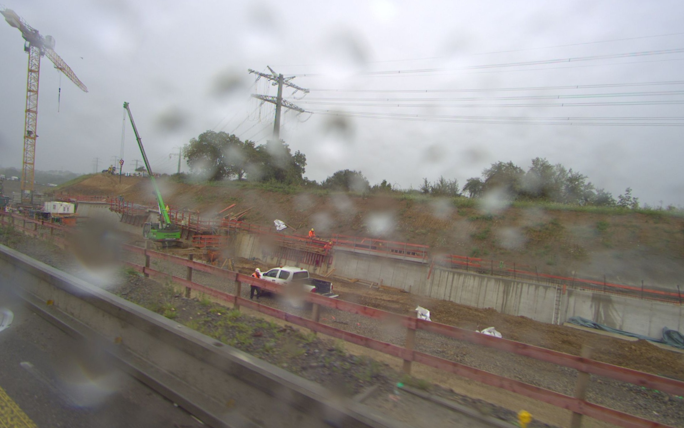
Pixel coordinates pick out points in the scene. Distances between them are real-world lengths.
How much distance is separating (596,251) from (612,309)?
610 cm

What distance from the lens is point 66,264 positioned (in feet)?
21.5

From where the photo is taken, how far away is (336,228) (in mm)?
40223

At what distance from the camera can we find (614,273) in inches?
982

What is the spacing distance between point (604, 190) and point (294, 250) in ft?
127

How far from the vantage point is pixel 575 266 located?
26.4 m

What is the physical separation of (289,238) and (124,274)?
20411 millimetres

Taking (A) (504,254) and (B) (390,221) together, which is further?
(B) (390,221)

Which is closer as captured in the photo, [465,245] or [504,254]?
[504,254]

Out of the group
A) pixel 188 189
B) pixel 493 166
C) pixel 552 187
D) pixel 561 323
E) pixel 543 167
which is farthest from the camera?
pixel 188 189

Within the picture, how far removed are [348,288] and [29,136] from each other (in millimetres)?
79288

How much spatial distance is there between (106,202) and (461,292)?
6337cm

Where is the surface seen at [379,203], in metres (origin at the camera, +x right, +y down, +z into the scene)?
(4.35, -2.40, 42.91)

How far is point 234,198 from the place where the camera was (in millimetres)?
57973

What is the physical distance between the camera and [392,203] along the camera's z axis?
137 feet

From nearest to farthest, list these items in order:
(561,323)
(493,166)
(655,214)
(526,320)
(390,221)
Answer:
(526,320), (561,323), (655,214), (390,221), (493,166)

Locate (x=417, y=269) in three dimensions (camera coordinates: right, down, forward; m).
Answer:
(6.36, 3.80, 30.18)

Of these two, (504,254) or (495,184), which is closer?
(504,254)

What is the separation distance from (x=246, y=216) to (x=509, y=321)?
38036 millimetres

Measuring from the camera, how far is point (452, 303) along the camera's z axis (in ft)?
76.3

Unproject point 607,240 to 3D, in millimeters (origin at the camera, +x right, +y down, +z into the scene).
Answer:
(20994, 1285, 27908)

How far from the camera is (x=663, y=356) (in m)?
15.8

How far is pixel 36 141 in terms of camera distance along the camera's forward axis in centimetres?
7048
